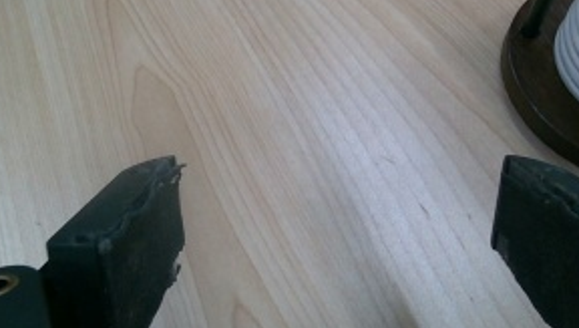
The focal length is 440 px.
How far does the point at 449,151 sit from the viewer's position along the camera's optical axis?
0.591 ft

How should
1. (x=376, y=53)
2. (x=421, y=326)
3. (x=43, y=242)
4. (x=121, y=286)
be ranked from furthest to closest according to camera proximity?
(x=376, y=53)
(x=43, y=242)
(x=421, y=326)
(x=121, y=286)

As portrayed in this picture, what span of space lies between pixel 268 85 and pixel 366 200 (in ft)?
0.237

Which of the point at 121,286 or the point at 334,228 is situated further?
the point at 334,228

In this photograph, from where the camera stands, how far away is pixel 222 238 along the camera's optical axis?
0.573ft

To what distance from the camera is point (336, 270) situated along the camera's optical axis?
0.164m

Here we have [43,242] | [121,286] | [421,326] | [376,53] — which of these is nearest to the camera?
[121,286]

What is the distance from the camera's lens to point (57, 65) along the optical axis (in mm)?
226

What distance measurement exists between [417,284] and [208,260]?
8.0 centimetres

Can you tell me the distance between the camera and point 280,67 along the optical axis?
0.209 metres

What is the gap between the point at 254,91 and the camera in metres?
0.205

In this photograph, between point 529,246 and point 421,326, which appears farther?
point 421,326

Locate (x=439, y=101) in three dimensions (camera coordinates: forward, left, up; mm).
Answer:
(191, -67, 28)

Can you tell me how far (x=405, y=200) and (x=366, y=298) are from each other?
4.2 centimetres

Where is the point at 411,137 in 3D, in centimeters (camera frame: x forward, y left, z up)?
(18.5, -5.2, 1.1)

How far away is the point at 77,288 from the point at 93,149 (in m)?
0.149

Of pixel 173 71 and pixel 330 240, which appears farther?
pixel 173 71

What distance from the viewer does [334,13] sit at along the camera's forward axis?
22.1cm

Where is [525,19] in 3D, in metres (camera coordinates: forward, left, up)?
(0.191, -0.106, 0.065)

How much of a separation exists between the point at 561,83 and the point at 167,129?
17.0 centimetres

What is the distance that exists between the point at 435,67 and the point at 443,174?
54 millimetres

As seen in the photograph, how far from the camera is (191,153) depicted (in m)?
0.193

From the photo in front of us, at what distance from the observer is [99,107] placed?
21.1cm
